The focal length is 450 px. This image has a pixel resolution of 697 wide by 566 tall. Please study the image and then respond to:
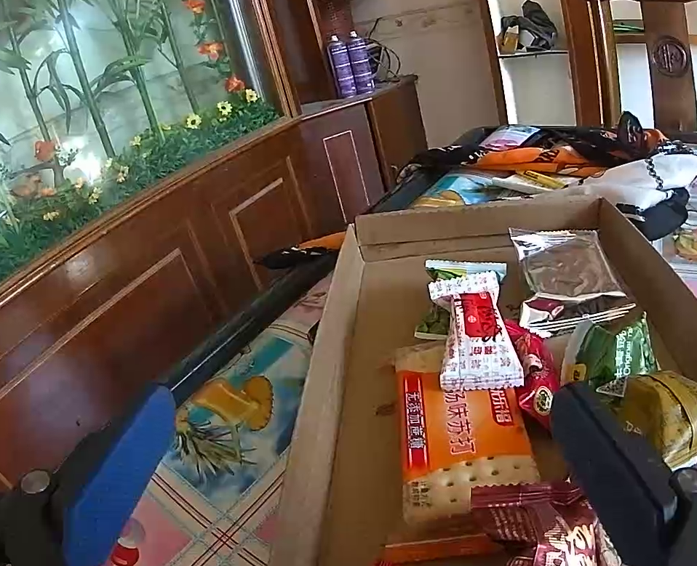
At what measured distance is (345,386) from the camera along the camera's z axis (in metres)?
0.256

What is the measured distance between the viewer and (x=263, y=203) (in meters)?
1.260

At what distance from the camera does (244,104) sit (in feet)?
3.986

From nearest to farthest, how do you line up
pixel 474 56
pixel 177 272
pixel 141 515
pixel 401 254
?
pixel 141 515 → pixel 401 254 → pixel 177 272 → pixel 474 56

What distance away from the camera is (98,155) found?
2.900 feet

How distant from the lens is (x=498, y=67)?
125.2 cm

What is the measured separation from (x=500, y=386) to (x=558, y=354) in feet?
0.183

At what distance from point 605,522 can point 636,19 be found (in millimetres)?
1615

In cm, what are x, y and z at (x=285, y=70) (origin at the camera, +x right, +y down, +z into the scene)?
(-20.1, -65.7, 127.4)

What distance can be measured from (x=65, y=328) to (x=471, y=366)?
87.4 cm

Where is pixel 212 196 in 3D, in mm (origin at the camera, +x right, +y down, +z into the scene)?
(-350, -219, 1101)

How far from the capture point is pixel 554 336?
242mm

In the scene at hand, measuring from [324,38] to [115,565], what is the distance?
1.558 m

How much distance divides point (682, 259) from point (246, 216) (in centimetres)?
109.0

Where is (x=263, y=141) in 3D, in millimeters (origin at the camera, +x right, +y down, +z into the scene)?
(-245, -403, 1222)

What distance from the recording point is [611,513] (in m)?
0.069

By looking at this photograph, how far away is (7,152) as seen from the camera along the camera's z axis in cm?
69.5

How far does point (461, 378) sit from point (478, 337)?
2.2 centimetres

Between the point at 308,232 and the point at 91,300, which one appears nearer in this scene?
the point at 91,300

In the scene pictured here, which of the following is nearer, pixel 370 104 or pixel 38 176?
pixel 38 176

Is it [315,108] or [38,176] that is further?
[315,108]

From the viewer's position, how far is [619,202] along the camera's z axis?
12.17 inches

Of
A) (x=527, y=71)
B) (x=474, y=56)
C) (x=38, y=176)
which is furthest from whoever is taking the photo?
(x=474, y=56)
